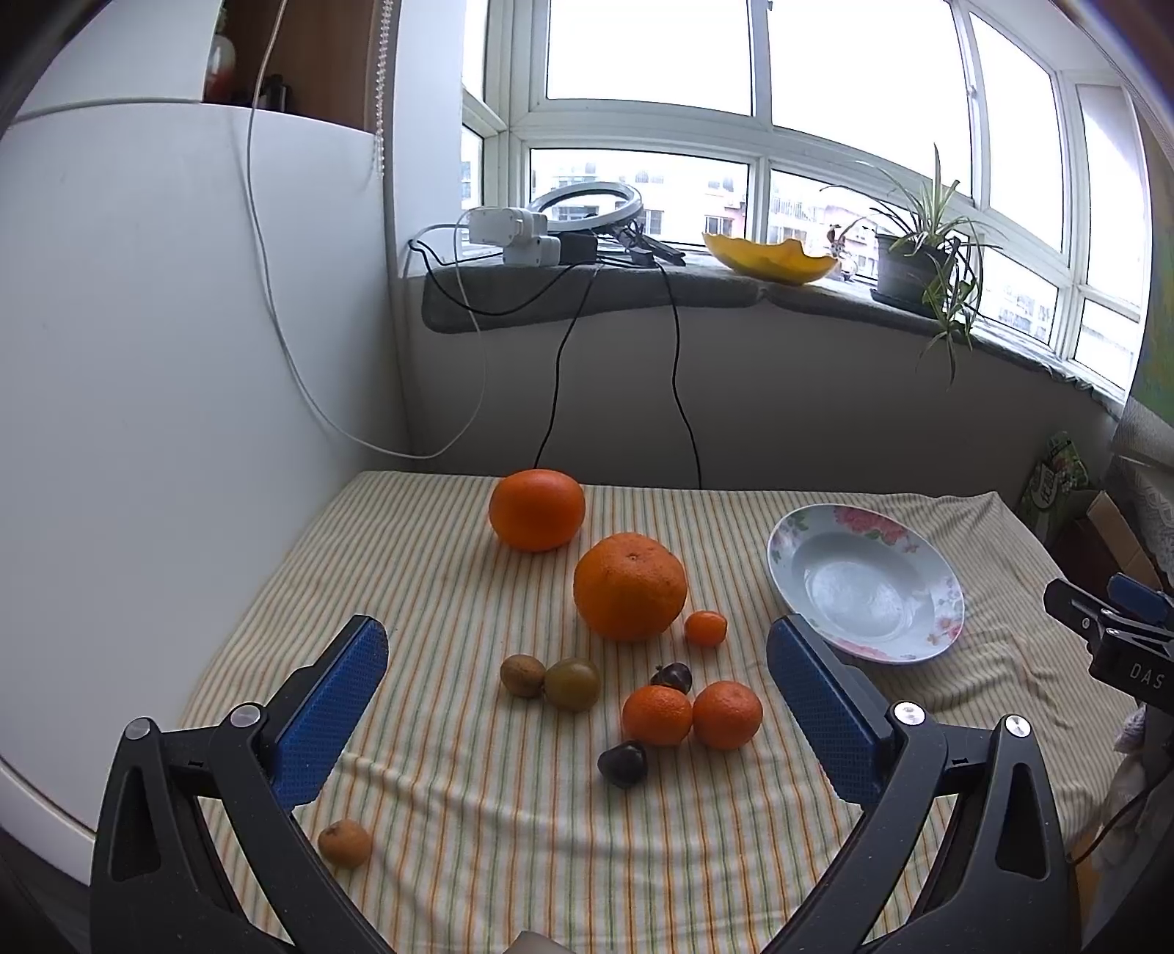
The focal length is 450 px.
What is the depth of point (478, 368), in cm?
55.8
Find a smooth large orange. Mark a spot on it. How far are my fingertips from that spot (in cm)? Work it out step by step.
Where the fingertips would meet: at (577, 604), depth ≈ 13.1 cm
Smooth large orange: at (536, 508), depth ≈ 33.8 cm
Ahead = object depth - fingertip depth = 33.8 - 13.1 = 20.7 cm
Right of the fingertips ≈ -3.1 cm
Down from the fingertips ≈ -1.8 cm
Distance = sqrt(ahead^2 + right^2 + down^2) = sqrt(20.7^2 + (-3.1)^2 + (-1.8)^2) = 21.0 cm
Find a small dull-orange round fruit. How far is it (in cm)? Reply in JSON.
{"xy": [343, 842], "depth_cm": 14.2}
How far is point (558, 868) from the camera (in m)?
0.16
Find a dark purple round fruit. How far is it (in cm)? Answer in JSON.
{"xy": [622, 764], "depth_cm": 19.3}
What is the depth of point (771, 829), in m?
0.17
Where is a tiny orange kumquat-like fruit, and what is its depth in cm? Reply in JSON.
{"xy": [706, 628], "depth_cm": 27.5}
